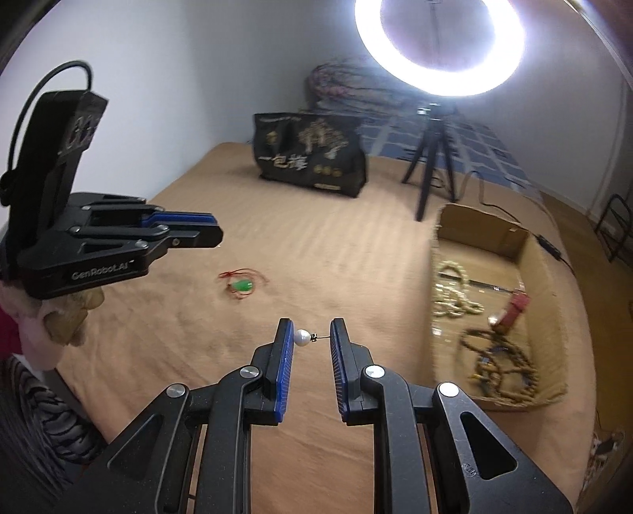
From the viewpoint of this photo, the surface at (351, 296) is 286mm away.
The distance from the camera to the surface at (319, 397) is 208mm.
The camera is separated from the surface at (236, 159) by 602mm.
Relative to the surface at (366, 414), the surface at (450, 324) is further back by 176mm.
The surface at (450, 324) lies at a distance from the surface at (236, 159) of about 621mm.
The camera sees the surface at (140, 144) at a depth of 434mm.
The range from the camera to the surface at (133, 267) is 105mm.
